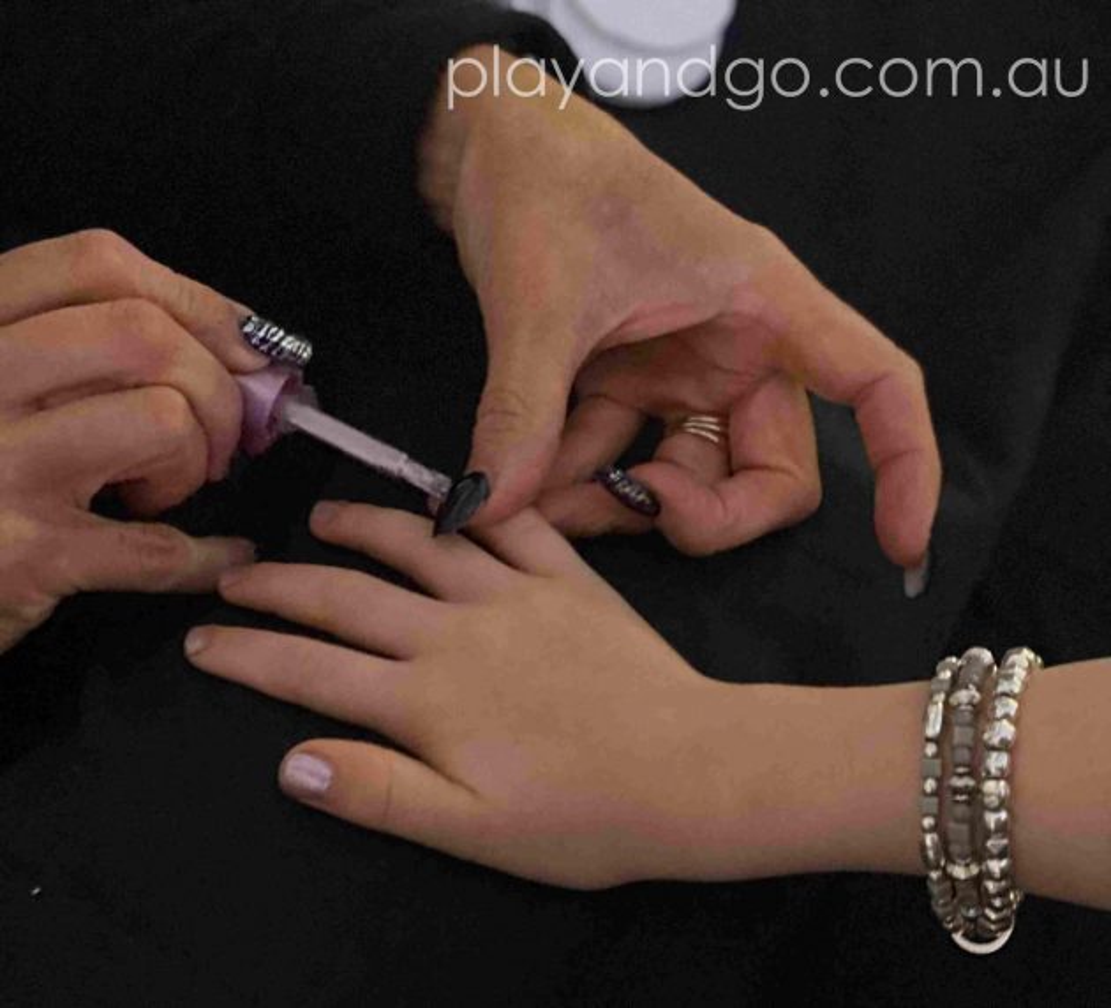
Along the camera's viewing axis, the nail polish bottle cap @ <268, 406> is 50.9 centimetres out.
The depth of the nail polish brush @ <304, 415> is 51.9 centimetres.
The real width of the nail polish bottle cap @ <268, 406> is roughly 2.2 centimetres.
